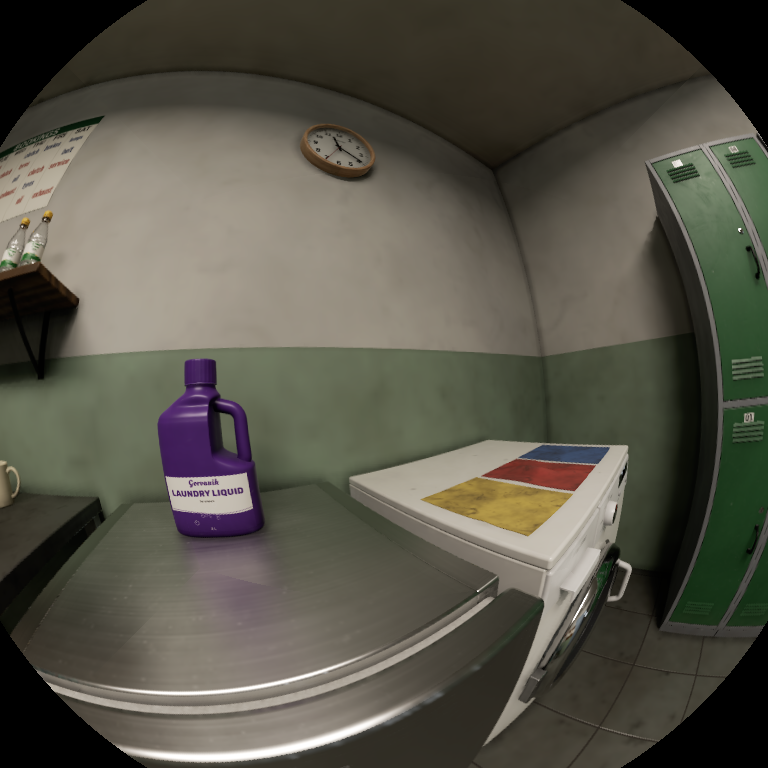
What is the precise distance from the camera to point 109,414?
396 mm

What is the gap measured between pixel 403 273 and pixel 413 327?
0.640 feet

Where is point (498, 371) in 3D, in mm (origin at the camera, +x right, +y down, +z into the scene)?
(498, -54, 1112)

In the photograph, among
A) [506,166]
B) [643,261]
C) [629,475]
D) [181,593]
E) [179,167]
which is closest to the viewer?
[181,593]

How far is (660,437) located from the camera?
0.78 meters

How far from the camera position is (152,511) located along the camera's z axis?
1.228ft

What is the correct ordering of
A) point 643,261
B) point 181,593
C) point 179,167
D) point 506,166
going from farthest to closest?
point 506,166, point 643,261, point 179,167, point 181,593

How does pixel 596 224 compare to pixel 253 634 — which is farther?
pixel 596 224

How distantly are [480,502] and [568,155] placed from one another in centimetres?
190.1

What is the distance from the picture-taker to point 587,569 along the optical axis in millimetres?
258

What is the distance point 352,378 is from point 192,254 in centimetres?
56.3

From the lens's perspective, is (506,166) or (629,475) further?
(506,166)

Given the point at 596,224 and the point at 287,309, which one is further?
the point at 596,224

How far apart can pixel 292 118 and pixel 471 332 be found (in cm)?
118.0

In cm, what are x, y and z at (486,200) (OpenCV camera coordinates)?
(61.1, -109.4, 128.5)

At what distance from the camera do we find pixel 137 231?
0.43 meters

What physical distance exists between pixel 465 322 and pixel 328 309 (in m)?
0.56

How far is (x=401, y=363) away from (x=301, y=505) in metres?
0.51

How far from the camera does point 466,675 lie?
0.364 ft

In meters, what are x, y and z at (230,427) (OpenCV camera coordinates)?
(-0.361, 0.102, 0.564)

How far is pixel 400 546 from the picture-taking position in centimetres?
32.5

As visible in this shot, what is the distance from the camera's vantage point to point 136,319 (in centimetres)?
44.7

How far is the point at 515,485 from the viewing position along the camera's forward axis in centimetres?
48.2
